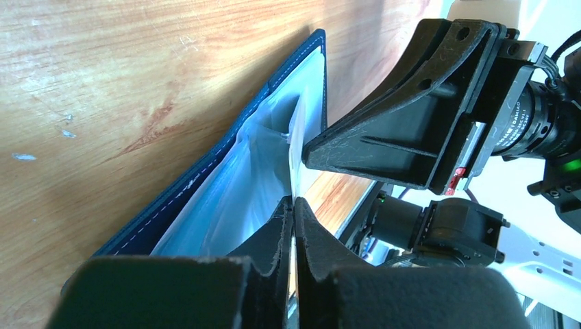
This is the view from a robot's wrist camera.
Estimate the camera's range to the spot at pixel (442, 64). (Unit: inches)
6.4 inches

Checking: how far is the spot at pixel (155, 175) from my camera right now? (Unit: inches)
4.3 inches

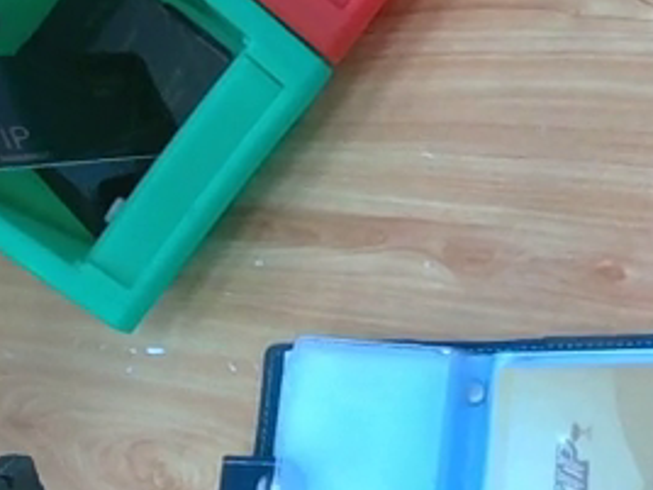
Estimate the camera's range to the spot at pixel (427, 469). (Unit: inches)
12.5 inches

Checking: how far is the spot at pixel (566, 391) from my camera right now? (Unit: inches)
12.1 inches

